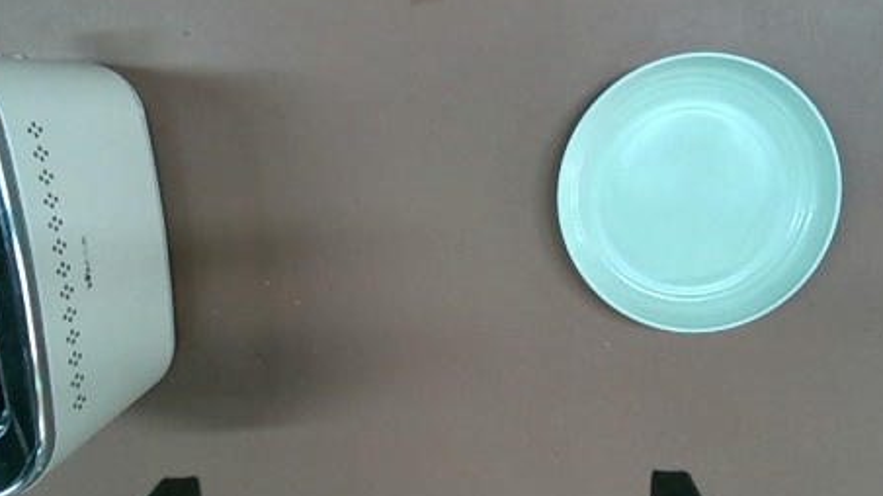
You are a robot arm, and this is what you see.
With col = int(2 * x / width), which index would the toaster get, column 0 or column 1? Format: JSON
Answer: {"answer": "column 0"}
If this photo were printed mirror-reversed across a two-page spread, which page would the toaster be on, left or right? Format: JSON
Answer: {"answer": "right"}
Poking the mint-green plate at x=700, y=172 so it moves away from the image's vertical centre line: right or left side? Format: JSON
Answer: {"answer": "left"}
